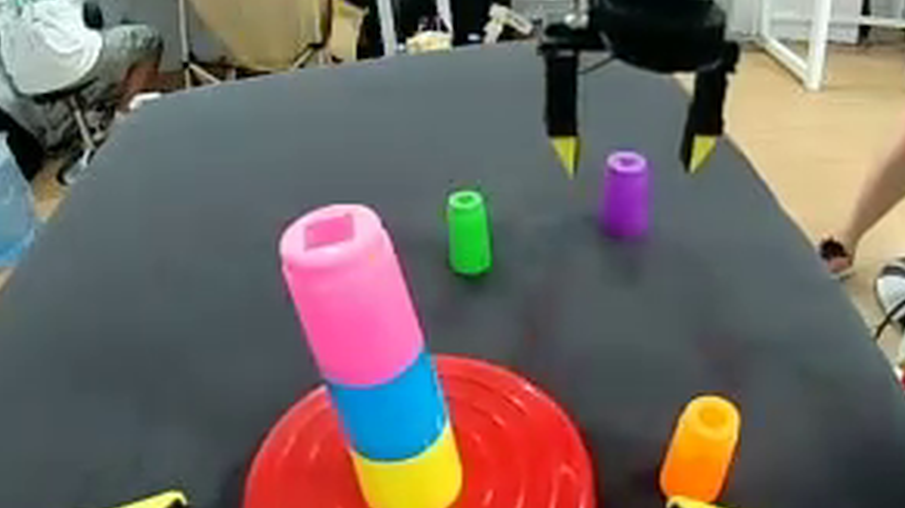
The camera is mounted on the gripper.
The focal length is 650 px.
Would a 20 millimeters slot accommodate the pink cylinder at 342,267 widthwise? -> No.
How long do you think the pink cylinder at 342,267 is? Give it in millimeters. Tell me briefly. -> Probably 63 millimeters.
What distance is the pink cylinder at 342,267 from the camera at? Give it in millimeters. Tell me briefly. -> Around 201 millimeters.
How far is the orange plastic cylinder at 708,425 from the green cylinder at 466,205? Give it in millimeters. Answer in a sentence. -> I'd say 213 millimeters.
